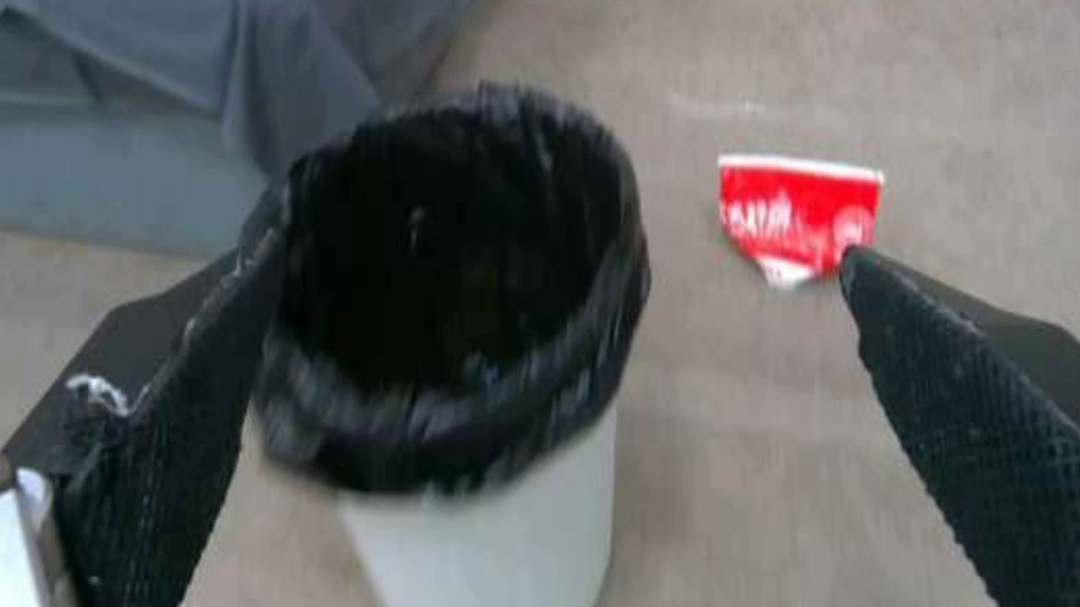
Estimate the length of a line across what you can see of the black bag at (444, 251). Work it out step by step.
True span ≈ 23.2 cm
Edge pixels: (434, 102), (462, 490)
Span in pixels = √((462 - 434)² + (490 - 102)²) = 389 px
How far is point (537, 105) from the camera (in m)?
0.471
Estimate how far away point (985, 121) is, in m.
0.800
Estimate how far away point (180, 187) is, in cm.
78.8
